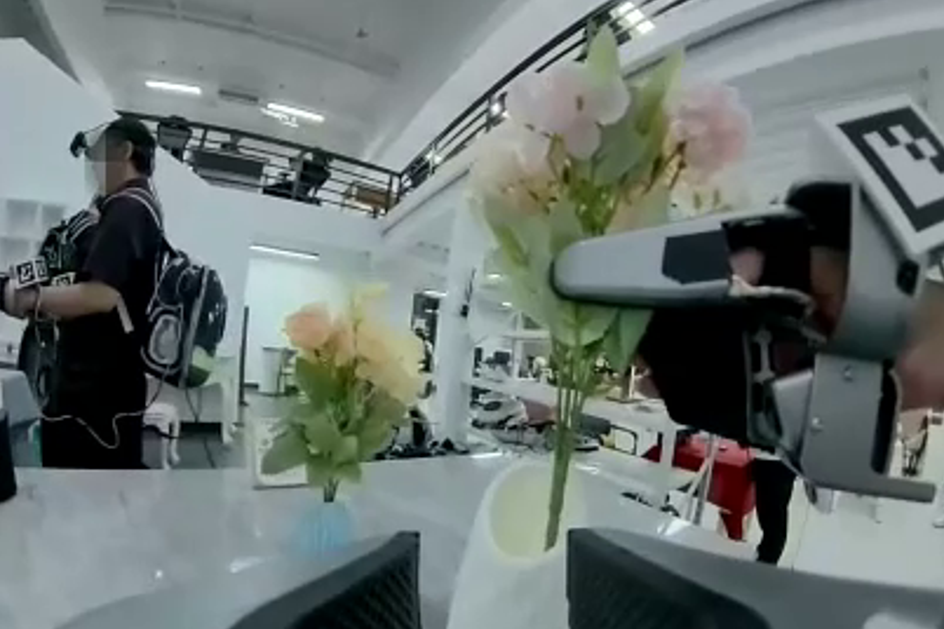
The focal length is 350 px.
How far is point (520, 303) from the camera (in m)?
0.180
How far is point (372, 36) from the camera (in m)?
4.519
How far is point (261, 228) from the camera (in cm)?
414.7
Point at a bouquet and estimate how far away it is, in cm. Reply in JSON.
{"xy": [355, 362], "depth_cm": 29.1}
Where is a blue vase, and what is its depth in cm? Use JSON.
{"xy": [322, 529], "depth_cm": 25.6}
